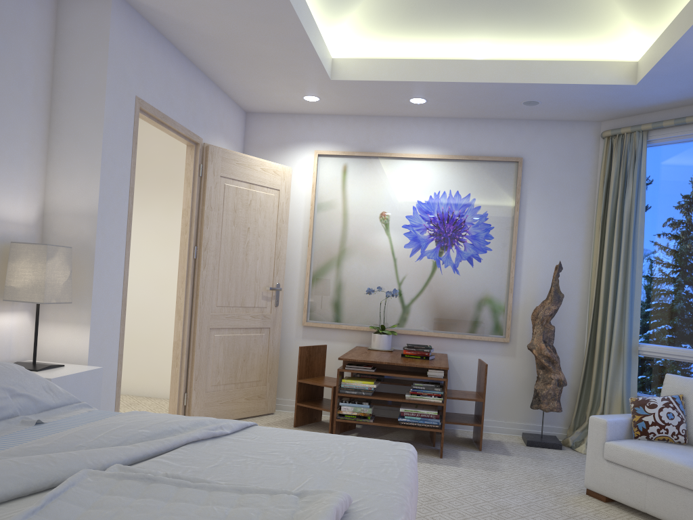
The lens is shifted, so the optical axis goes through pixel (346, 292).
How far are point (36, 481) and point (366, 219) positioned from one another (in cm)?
371

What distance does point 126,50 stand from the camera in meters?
3.19

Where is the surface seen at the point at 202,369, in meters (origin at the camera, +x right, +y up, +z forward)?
(-1.04, -0.55, 4.30)

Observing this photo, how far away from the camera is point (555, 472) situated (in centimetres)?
380

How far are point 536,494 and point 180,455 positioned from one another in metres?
2.27

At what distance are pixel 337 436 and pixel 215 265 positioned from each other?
2.37 m

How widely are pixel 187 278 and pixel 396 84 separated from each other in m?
1.99

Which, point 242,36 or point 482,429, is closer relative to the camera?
point 242,36

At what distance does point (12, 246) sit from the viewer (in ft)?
9.02

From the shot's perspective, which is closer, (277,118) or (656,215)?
(656,215)

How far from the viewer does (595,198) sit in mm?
4664

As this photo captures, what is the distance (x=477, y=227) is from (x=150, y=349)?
297 centimetres

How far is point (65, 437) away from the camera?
6.05 ft

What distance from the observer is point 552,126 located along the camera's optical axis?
4.71 metres

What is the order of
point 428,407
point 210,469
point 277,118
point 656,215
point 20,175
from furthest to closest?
1. point 277,118
2. point 656,215
3. point 428,407
4. point 20,175
5. point 210,469

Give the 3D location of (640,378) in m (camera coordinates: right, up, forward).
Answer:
(2.13, -0.62, 4.34)

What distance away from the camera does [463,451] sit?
415 cm

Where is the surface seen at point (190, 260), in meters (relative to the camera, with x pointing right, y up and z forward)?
(-1.10, 0.22, 4.21)

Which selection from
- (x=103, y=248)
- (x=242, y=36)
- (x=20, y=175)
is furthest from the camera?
(x=242, y=36)

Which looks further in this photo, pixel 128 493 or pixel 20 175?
pixel 20 175

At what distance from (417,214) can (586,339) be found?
1.64 meters

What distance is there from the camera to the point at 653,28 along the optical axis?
11.9 ft

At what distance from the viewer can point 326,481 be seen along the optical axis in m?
1.73
